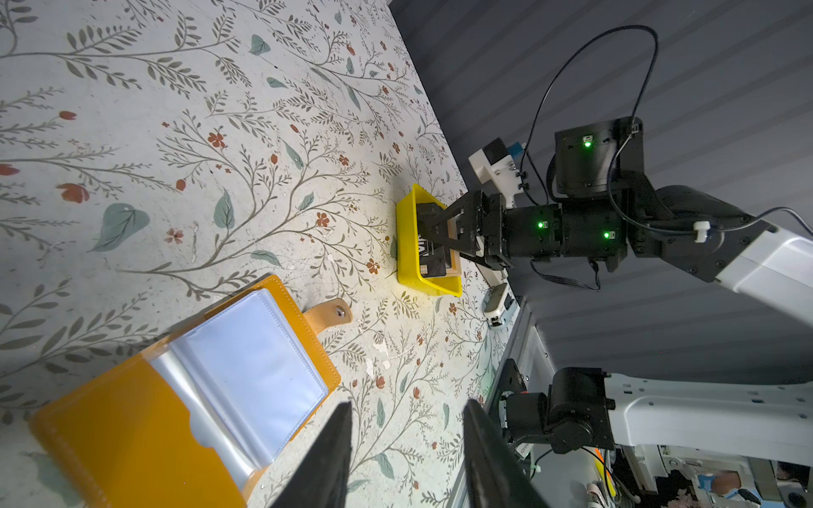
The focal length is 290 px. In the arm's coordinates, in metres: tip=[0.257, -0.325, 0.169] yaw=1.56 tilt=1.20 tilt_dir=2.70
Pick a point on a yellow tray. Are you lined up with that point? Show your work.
Yellow tray: at (436, 286)
Spot straight below the gripper: (233, 430)
Error right in the picture ~ 0.181 m
Error up in the picture ~ 0.142 m
Picture right, in the arm's axes = (cos(yaw), sin(yaw)) = (cos(1.56), sin(1.56)) = (0.011, 1.000)
Picture up, in the arm's axes = (-sin(yaw), cos(yaw)) = (-1.000, 0.011)
Move = error right * picture right + error up * picture up = 0.181 * (0.011, 1.000) + 0.142 * (-1.000, 0.011) = (-0.140, 0.183) m
Target = tip + move = (0.257, -0.325) + (-0.140, 0.183) = (0.117, -0.142) m
Length of the move = sqrt((-0.140)**2 + 0.183**2) = 0.230 m
Lined up (within 0.02 m)? 0.230 >= 0.02, so no
